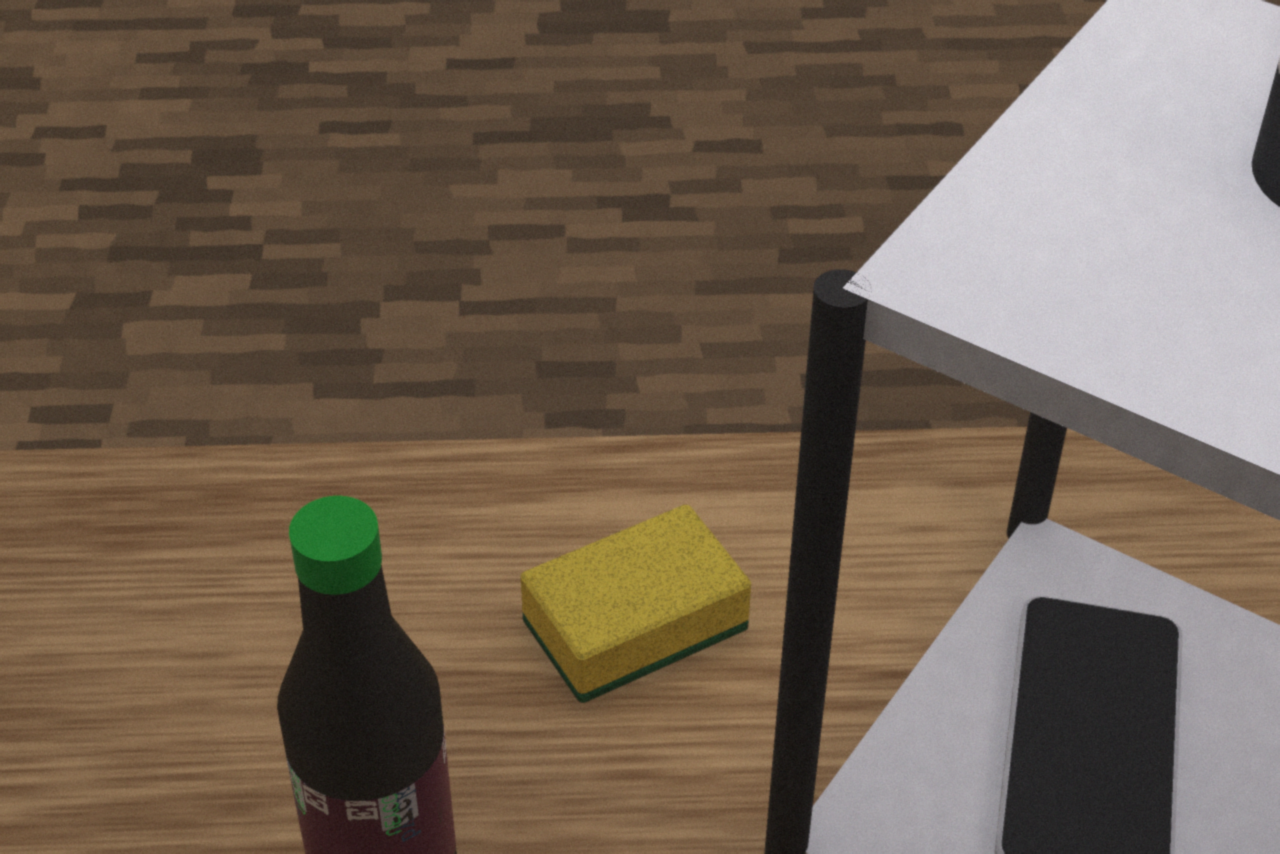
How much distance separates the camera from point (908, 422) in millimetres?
2371

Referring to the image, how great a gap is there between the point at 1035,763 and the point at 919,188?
1.881m

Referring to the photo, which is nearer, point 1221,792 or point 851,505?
point 1221,792

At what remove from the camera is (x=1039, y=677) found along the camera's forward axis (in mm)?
903

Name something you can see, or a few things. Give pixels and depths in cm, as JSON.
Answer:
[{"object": "bottle", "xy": [359, 700], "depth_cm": 71.9}]

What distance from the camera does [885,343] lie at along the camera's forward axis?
0.639 metres

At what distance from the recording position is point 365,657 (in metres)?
0.713

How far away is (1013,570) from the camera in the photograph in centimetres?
95.8

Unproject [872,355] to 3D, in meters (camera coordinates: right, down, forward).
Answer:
(0.281, -0.086, 2.452)

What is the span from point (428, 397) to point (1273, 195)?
5.875 ft

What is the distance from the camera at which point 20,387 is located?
94.66 inches

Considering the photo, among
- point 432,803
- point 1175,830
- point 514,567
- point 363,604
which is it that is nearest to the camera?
point 363,604

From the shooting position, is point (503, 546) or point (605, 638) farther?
point (503, 546)

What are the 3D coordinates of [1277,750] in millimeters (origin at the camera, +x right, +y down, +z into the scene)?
(278, 141, 885)

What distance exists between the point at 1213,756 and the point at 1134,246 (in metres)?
0.321

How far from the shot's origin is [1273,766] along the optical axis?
2.885 feet

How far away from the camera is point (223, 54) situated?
2.891 metres

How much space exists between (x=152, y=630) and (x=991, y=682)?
38.8cm
